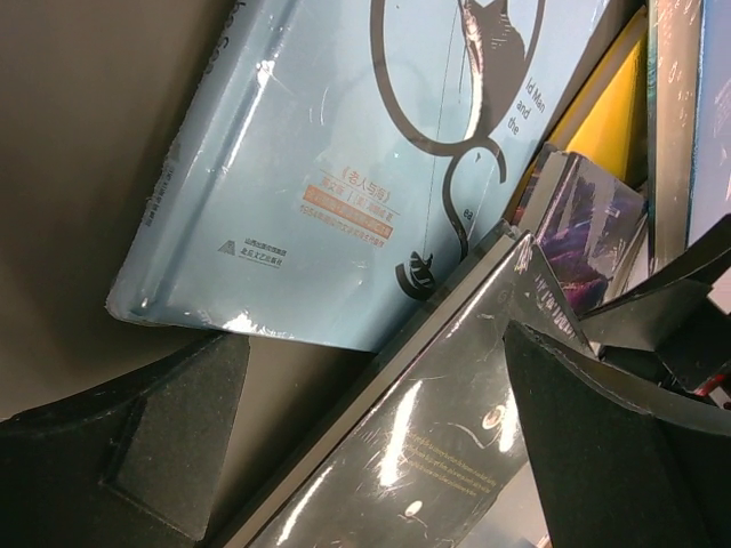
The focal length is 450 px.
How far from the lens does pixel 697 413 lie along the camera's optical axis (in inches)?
2.86

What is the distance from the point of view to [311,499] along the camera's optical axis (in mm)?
175

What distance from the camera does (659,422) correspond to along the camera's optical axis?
6.7 cm

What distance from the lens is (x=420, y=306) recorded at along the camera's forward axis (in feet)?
0.65

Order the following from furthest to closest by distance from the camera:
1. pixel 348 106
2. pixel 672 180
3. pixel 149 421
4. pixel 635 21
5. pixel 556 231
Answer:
pixel 672 180 → pixel 635 21 → pixel 556 231 → pixel 348 106 → pixel 149 421

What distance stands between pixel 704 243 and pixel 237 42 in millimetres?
291

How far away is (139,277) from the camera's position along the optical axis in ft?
0.36

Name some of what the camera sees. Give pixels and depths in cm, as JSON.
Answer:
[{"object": "black swirl", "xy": [392, 105], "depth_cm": 14.0}, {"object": "dark glossy shrink-wrapped paperback", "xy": [457, 434], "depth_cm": 20.9}]

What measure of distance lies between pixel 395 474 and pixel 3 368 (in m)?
0.15

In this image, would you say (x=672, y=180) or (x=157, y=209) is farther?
(x=672, y=180)

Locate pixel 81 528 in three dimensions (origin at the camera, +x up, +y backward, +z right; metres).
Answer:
(-0.041, -0.071, -0.046)

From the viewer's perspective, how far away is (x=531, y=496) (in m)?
0.54

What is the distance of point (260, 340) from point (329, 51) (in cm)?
9.4

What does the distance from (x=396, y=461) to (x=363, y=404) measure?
3.8cm

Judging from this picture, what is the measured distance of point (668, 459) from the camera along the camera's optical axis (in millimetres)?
65

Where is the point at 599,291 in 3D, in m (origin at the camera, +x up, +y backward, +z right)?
(-0.011, -0.297, 0.153)

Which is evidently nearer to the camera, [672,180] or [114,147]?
[114,147]

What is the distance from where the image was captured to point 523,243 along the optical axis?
0.580ft
